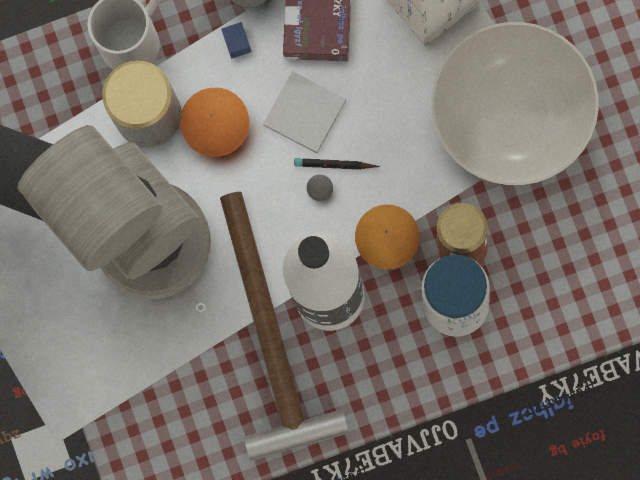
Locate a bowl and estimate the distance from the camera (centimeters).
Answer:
[514, 103], 298.9 centimeters

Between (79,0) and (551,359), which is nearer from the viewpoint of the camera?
(551,359)

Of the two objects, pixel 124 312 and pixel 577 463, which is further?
pixel 577 463

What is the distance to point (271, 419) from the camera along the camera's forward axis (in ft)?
9.684

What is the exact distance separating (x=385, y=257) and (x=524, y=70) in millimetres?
266

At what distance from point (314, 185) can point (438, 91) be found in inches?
6.61

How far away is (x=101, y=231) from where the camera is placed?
2581 millimetres

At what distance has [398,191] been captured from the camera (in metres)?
2.984

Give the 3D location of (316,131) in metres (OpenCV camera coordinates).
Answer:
(-0.004, -0.119, 2.991)

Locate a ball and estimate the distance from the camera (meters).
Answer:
(319,187), 2.960 meters

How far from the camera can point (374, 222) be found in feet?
9.573

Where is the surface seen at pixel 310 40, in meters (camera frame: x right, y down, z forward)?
(-0.010, -0.218, 2.988)

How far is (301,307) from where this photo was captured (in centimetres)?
284.2

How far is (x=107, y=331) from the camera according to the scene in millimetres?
2977

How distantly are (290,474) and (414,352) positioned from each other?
747 mm

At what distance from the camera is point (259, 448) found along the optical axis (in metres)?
2.921

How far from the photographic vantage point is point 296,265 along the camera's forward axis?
2.750 m

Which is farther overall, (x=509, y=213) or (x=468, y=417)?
(x=468, y=417)

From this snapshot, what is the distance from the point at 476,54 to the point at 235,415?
1.545 ft
